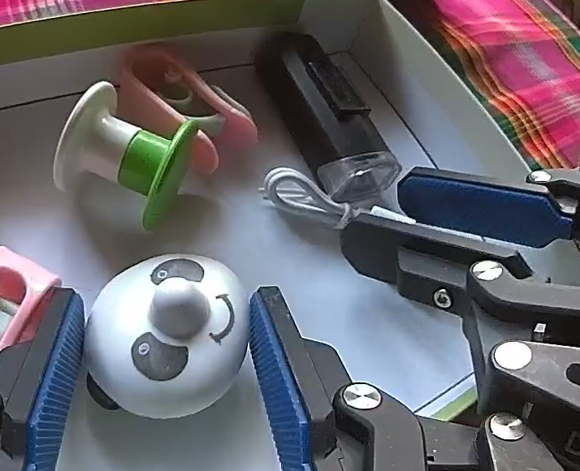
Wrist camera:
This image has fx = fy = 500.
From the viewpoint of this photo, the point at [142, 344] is 104 mm away.
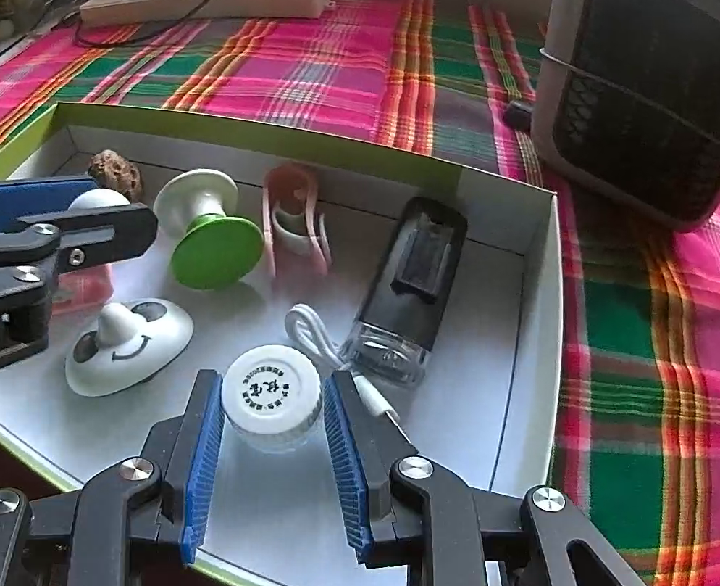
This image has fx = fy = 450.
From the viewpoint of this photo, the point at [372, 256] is 171 mm away.
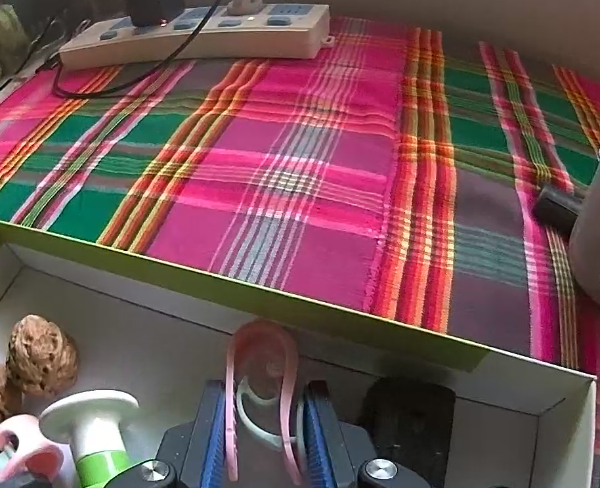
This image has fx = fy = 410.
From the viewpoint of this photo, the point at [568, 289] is 150 mm away.
